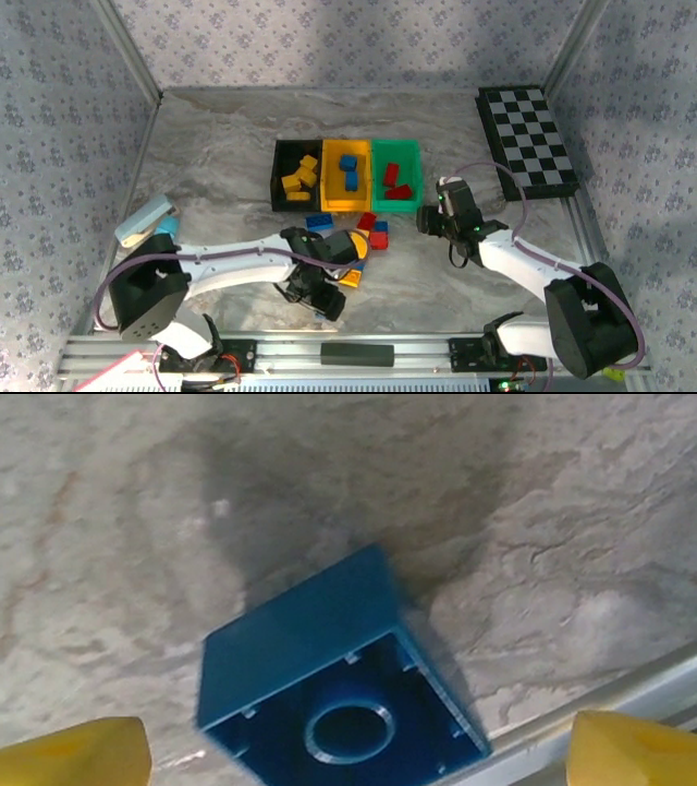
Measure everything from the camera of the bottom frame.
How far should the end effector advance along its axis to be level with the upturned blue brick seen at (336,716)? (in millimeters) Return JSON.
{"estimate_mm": 6}

